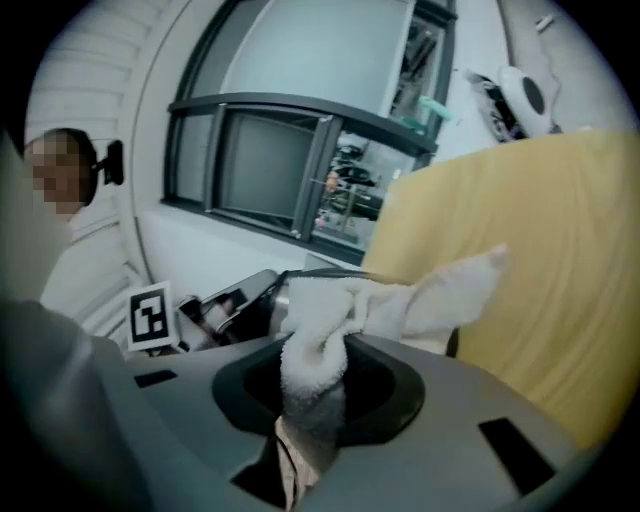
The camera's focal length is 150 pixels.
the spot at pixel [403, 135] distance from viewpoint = 675 mm
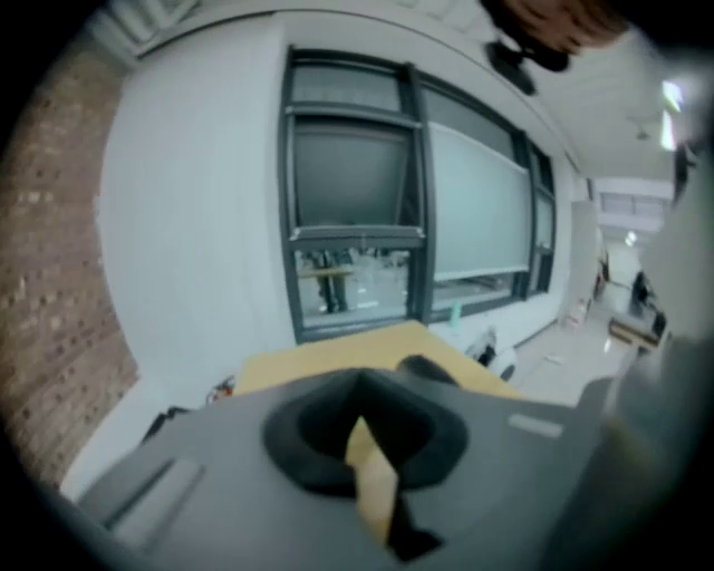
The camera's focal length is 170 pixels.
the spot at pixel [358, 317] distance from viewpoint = 1317 mm
